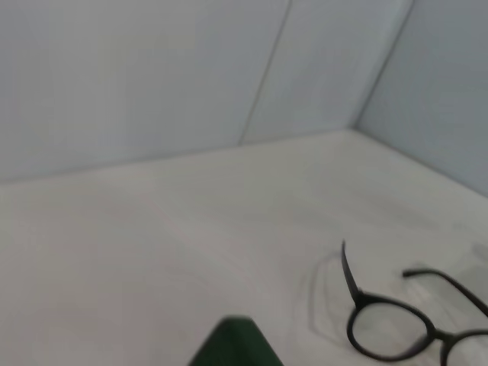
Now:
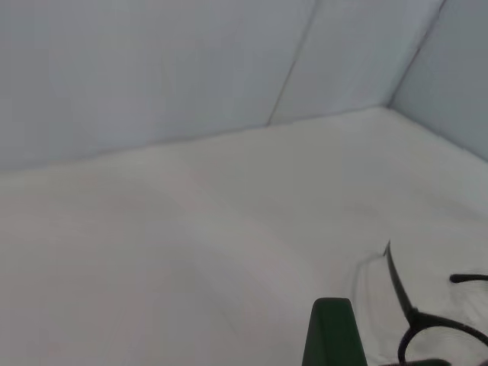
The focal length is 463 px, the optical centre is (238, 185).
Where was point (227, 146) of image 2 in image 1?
[201, 163]
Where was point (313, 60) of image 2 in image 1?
[278, 86]
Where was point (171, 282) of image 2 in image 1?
[149, 276]
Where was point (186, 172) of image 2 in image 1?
[163, 185]
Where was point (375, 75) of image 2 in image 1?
[337, 99]
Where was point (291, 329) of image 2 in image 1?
[255, 313]
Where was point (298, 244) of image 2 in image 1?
[264, 245]
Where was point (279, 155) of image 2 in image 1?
[249, 170]
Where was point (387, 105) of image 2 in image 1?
[353, 127]
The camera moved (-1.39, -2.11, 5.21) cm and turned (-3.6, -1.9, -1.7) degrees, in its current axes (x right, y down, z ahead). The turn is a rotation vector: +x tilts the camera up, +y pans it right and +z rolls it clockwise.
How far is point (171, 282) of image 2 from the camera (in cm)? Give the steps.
Match in image 1: (149, 276)
Lens distortion: small
Corrected for the turn = (149, 276) rotated by (3.6, 1.9, 1.7) degrees = (163, 243)
Disparity in y = 243 - 282 = -39 px
Pixels from centre = 243 - 185 = 58 px
Depth = (focal length * move down - pixels from centre * move ahead) / disparity = (463 * (-2.11) - 58 * 5.21) / (-39) = (-976.93 - 302.18) / (-39) = -1279.11 / (-39) = 32.8 cm
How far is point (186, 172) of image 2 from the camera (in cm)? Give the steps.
Match in image 1: (163, 185)
Lens distortion: small
Corrected for the turn = (163, 185) rotated by (3.6, 1.9, 1.7) degrees = (179, 154)
Disparity in y = 154 - 172 = -18 px
Pixels from centre = 154 - 185 = -31 px
Depth = (focal length * move down - pixels from centre * move ahead) / disparity = (463 * (-2.11) - (-31) * 5.21) / (-18) = (-976.93 - (-161.51)) / (-18) = -815.42 / (-18) = 45.3 cm
